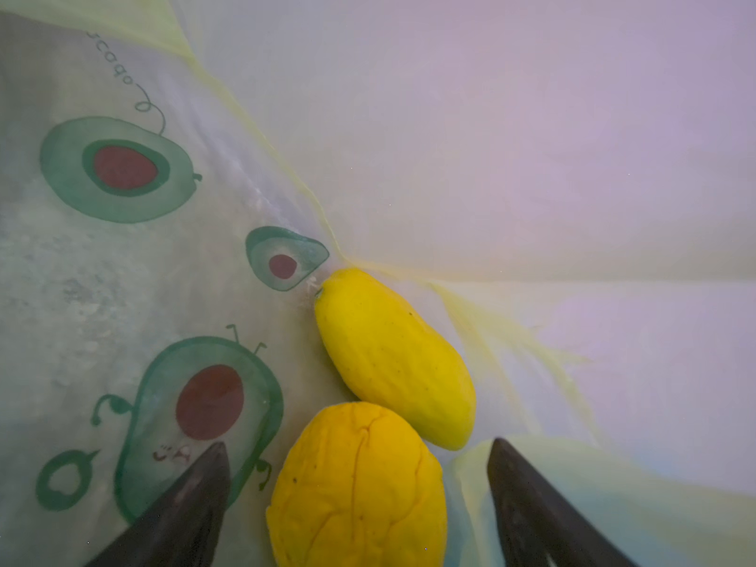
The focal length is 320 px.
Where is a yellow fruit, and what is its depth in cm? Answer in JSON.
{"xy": [355, 511], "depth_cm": 10.8}
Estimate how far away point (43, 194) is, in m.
0.11
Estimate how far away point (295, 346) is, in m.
0.17
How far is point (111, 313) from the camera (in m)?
0.12
